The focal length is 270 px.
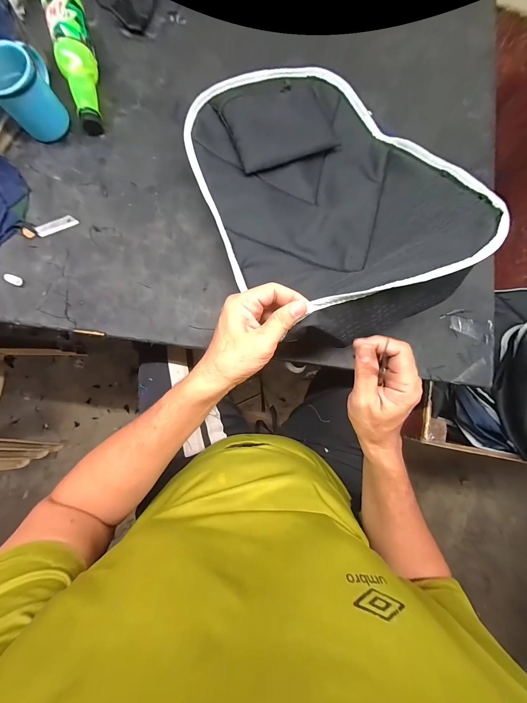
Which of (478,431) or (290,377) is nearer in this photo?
(478,431)

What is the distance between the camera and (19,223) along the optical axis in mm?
398

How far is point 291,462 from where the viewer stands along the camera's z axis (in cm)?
37.1

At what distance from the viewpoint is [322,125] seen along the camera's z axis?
1.322 feet

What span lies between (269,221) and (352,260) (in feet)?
0.425

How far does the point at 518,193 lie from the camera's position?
1.148m

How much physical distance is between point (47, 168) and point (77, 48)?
0.181 m

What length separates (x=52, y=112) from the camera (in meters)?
0.402

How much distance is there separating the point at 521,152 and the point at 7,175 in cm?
173.5

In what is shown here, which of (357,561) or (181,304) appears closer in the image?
(357,561)

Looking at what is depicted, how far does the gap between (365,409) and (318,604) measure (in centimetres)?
16.9

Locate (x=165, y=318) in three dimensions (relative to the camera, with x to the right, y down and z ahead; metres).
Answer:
(-0.148, -0.049, 0.402)

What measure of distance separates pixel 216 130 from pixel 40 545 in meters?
0.537

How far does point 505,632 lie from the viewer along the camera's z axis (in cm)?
114.8

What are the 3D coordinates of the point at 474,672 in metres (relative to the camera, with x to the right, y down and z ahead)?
(0.140, 0.213, 0.177)

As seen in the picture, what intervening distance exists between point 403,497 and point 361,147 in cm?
50.0

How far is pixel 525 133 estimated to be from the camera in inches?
42.94

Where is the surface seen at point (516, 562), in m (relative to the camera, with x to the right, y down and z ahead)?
(1.138, 0.948, 1.201)

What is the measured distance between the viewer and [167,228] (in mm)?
420

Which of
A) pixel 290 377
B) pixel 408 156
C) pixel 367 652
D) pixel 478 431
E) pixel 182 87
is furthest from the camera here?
pixel 290 377

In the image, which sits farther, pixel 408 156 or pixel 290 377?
pixel 290 377

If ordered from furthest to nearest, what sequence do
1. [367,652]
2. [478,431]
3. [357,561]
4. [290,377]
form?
[290,377] → [478,431] → [357,561] → [367,652]

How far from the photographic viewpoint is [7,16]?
36.5 centimetres
